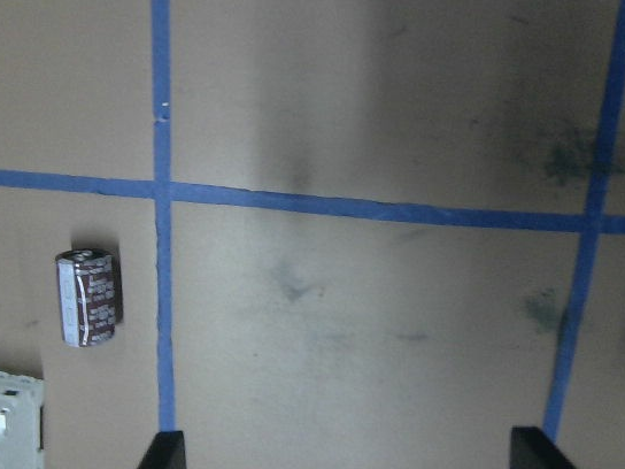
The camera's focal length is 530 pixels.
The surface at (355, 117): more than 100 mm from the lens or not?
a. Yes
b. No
a

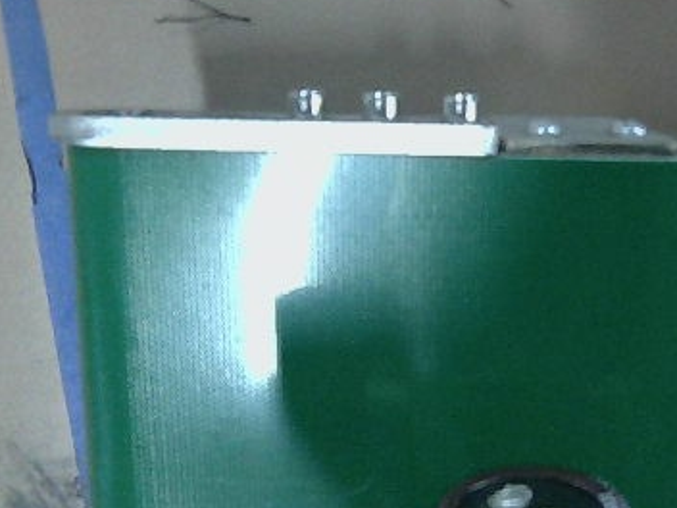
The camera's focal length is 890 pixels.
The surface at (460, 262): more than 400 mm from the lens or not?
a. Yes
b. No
b

